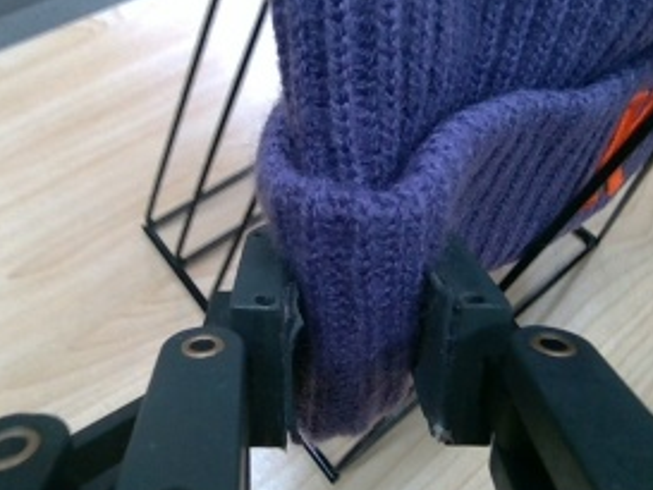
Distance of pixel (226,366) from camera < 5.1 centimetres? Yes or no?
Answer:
No
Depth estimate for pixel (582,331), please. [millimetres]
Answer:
Around 264 millimetres
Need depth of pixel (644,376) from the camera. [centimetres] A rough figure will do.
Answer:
Around 25 centimetres
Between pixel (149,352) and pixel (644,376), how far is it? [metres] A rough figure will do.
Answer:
Around 0.23 metres
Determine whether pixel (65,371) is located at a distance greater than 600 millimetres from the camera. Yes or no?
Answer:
No
